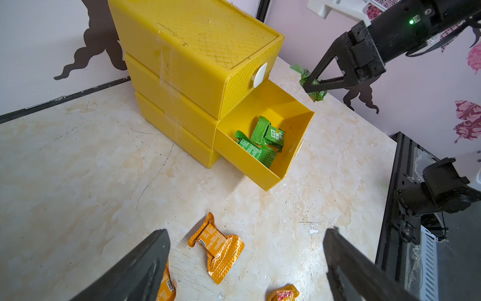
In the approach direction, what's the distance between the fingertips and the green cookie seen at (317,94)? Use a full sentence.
The forward distance from the fingertips along the gripper's pointing direction to the green cookie seen at (317,94) is 23.7 centimeters.
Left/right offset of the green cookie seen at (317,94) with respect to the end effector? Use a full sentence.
To line the gripper up with the green cookie seen at (317,94), it needs to move 13.2 centimeters to the right.
